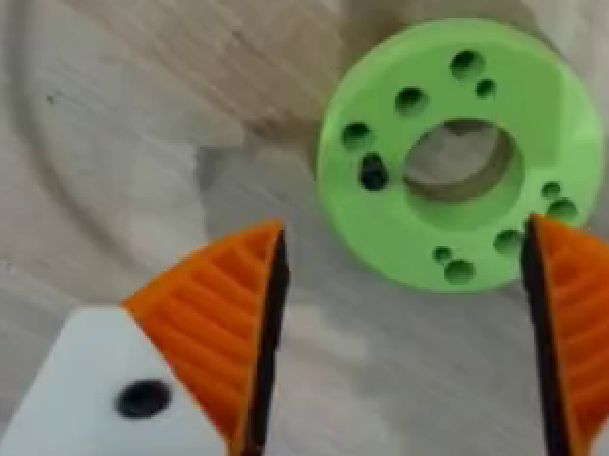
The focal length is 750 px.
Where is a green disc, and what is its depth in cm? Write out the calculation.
Location: (457, 70)
Opposite edges: (346, 243), (564, 63)
Size in the image = √((564 − 346)² + (243 − 63)²) = 283 px
Actual size ≈ 8.6 cm
Depth = focal length × actual size ÷ size in the image = 750 × 8.6 ÷ 283 = 22.8 cm
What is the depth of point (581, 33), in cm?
23.2
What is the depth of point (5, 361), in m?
0.28
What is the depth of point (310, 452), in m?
0.30
